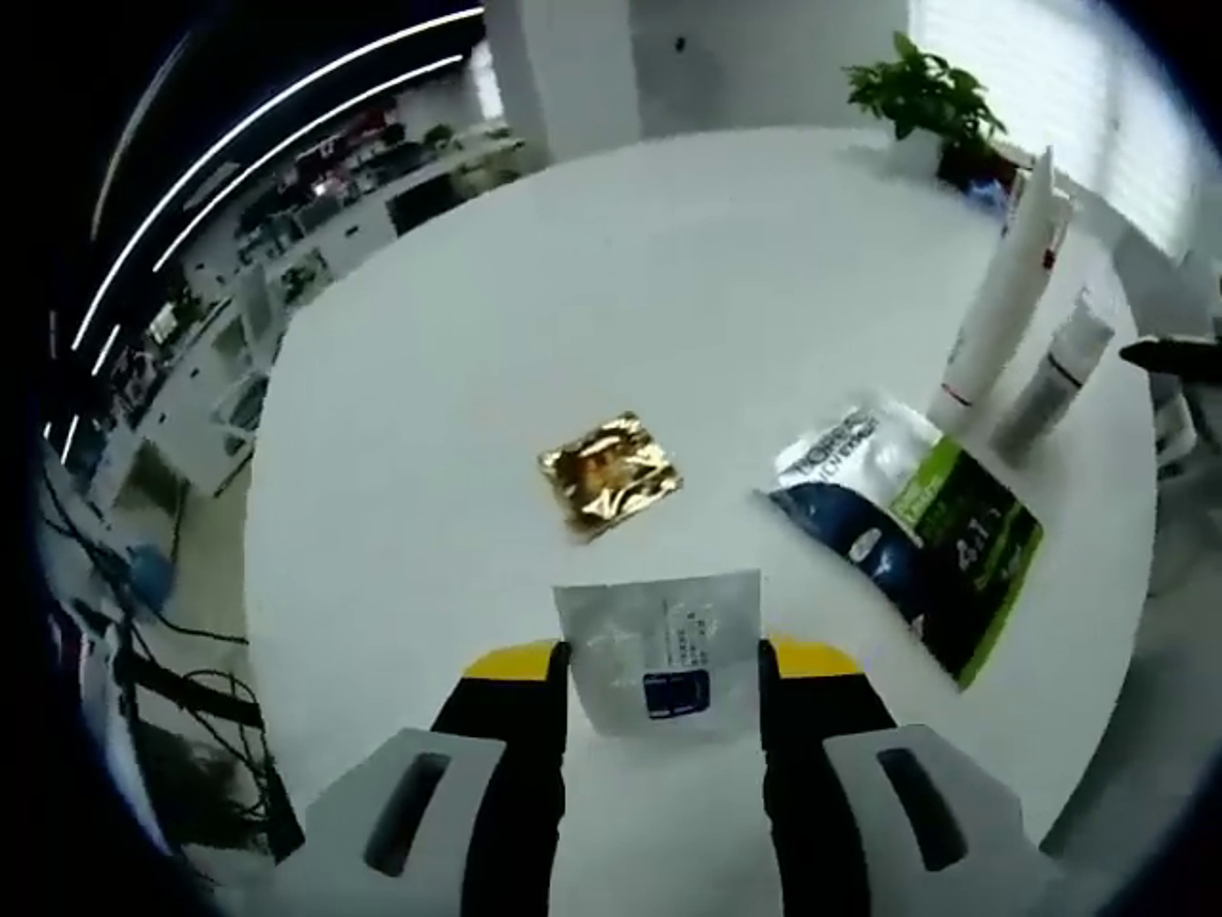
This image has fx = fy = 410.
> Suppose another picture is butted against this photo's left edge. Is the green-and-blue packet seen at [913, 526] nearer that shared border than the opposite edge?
no
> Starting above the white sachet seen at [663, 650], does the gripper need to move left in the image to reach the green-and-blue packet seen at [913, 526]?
no
